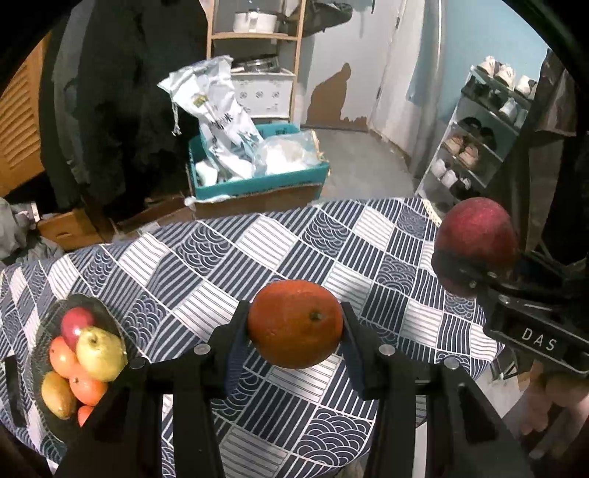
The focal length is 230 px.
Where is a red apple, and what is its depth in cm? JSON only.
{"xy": [477, 229], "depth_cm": 11.0}
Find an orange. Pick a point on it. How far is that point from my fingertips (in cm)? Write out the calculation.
Where the fingertips would meet: pixel (292, 306), depth ~ 13.1 cm
Orange: pixel (295, 322), depth ~ 8.7 cm
Ahead = object depth - fingertip depth = 8.7 - 13.1 = -4.4 cm
Right of the fingertips ~ 0.1 cm
Down from the fingertips ~ -0.5 cm
Total distance = sqrt(ahead**2 + right**2 + down**2) = sqrt((-4.4)**2 + 0.1**2 + (-0.5)**2) = 4.4 cm
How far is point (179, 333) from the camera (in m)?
0.25
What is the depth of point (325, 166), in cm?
56.6
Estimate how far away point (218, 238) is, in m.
0.35
